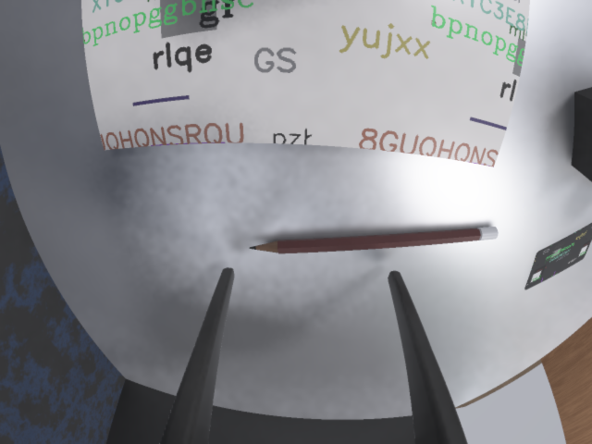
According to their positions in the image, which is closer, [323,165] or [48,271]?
[323,165]

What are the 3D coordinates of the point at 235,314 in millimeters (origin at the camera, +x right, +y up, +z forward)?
(-47, -72, 193)

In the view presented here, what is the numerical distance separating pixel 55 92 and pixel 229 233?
0.13m

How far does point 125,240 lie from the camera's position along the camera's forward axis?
0.492ft

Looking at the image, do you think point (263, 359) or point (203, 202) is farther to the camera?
point (263, 359)

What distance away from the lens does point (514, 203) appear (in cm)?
12.0

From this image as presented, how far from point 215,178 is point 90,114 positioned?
7.8cm

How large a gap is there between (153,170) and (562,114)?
223 mm

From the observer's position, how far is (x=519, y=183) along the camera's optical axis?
111 millimetres

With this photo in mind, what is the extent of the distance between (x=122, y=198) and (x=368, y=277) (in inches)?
6.14

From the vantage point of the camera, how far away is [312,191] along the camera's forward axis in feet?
0.40

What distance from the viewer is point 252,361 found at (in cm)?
25.1

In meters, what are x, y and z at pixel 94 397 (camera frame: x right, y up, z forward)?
(-0.332, -0.290, 0.277)

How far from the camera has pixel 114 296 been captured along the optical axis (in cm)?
19.5

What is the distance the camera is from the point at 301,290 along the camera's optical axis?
0.555 ft

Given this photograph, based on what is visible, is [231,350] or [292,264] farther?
[231,350]

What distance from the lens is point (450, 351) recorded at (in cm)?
24.1
